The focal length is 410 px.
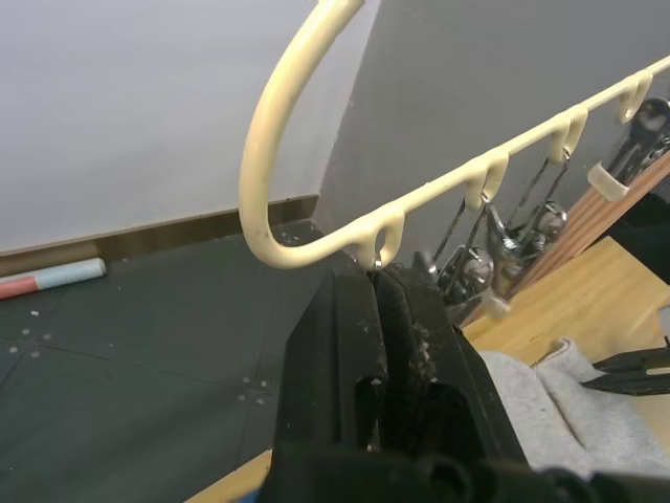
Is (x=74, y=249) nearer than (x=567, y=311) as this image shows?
No

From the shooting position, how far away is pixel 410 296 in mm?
79

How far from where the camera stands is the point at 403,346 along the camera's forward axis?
71 mm

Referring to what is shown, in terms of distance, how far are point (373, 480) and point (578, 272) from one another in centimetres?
46.2

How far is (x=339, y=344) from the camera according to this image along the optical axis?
2.58 inches

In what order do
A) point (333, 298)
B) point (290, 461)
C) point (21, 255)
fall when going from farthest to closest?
point (21, 255)
point (333, 298)
point (290, 461)

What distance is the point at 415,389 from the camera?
2.56 inches

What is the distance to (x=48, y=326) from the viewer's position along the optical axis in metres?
0.95

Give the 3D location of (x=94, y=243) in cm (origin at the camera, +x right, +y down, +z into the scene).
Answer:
(-57.8, -1.8, 97.3)

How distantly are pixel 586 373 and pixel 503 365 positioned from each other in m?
0.07

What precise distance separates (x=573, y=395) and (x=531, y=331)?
0.06 meters

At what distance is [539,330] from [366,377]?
0.38m

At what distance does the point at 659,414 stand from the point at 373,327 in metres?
0.39

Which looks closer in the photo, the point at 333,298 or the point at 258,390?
the point at 333,298

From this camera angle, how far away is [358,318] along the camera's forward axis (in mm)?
71

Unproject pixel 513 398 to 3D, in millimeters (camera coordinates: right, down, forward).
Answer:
(145, 121, 334)

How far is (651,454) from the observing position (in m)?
0.31

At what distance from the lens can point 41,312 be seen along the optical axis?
964 mm

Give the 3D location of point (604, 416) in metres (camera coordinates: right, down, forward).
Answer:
(0.218, 0.134, 0.329)

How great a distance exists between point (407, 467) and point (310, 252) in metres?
0.05

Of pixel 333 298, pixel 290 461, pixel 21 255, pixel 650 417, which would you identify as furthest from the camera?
pixel 21 255

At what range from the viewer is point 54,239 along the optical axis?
86.6 cm

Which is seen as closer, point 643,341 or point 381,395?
point 381,395
